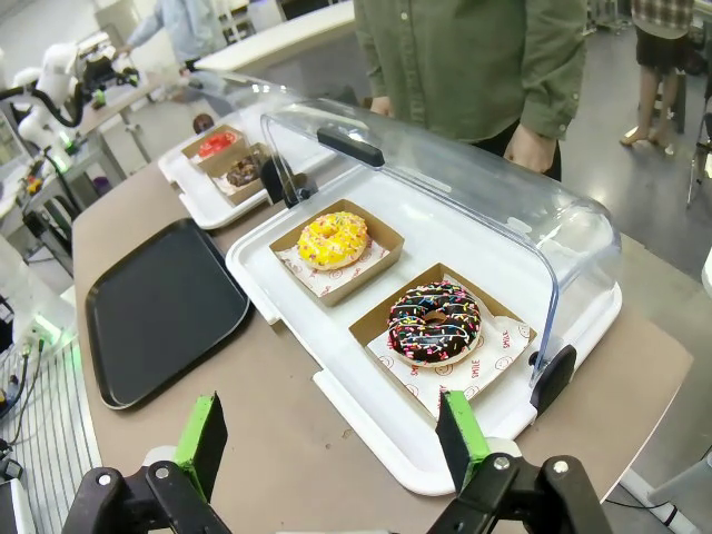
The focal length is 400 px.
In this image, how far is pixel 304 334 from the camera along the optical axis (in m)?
0.46

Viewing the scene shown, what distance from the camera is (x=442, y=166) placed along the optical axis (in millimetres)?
307

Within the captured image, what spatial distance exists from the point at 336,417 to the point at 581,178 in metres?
1.75

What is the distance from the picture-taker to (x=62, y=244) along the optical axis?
195.0cm

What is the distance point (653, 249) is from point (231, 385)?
157.6cm

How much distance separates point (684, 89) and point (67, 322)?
263.1cm

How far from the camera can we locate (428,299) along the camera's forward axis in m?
0.40

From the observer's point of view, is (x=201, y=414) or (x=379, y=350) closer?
(x=201, y=414)

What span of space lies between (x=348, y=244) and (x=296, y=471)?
27.3 cm

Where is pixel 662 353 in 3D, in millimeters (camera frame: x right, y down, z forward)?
(309, 79, 327)

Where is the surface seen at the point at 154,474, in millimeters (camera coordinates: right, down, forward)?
(-50, 48, 81)

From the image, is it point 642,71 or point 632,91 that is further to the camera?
point 632,91

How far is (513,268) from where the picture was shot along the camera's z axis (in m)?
0.45

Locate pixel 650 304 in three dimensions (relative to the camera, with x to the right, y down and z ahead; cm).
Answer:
(102.3, 10.0, 116.6)

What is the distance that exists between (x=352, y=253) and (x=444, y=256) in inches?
4.47

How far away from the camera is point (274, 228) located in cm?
58.4

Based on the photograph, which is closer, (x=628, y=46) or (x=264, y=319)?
(x=264, y=319)

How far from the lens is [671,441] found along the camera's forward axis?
85.5 cm

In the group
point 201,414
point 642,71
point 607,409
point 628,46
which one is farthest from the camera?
point 628,46

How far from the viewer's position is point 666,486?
0.69 metres

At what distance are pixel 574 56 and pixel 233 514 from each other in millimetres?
682

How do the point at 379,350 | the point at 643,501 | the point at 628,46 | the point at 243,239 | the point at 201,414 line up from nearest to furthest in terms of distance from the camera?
1. the point at 201,414
2. the point at 379,350
3. the point at 243,239
4. the point at 643,501
5. the point at 628,46

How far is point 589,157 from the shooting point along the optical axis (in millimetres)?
1732
